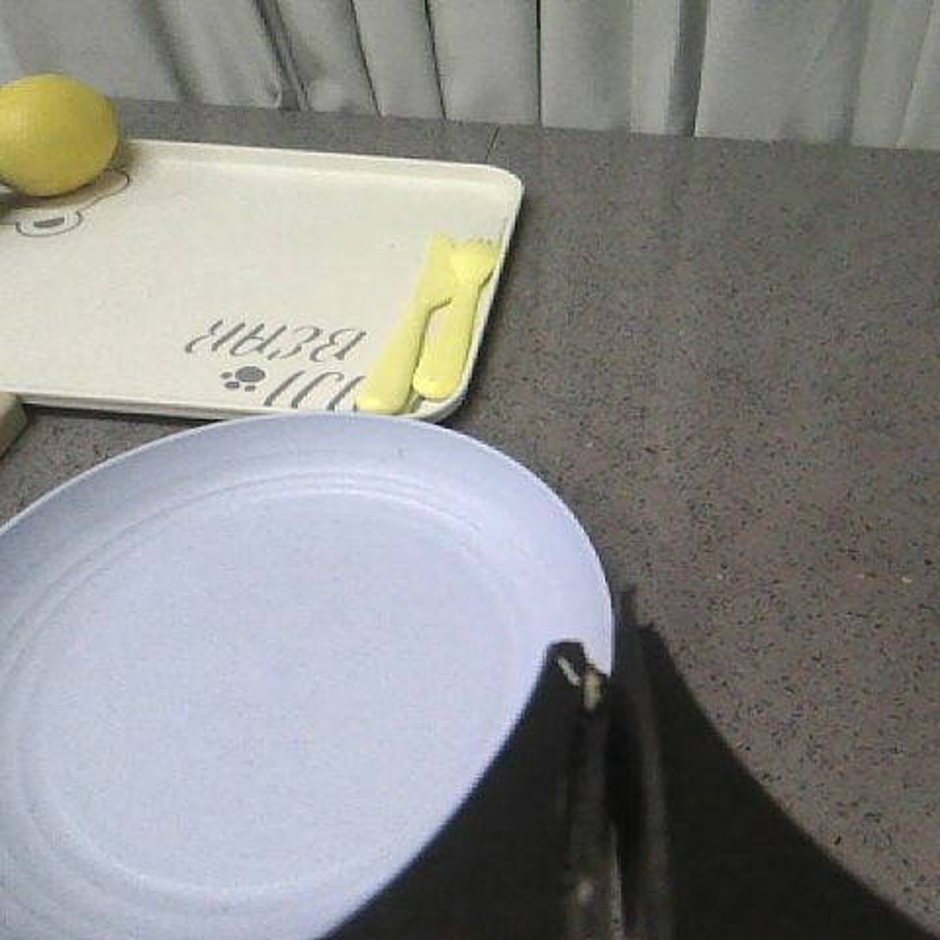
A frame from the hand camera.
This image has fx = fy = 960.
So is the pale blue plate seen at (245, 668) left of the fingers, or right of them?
left
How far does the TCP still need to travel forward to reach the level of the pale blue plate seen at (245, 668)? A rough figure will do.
20 centimetres
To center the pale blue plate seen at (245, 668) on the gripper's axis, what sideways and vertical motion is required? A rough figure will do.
left: 13 centimetres / down: 12 centimetres
